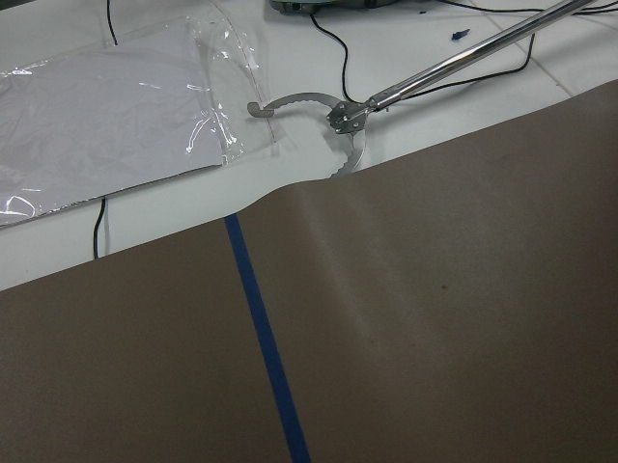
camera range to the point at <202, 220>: 19 inches
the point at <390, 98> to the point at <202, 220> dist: 10 inches
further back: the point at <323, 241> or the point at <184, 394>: The point at <323, 241>
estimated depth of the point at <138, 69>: 25 inches
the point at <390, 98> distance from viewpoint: 20 inches
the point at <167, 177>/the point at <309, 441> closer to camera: The point at <309, 441>
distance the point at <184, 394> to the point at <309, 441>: 3 inches
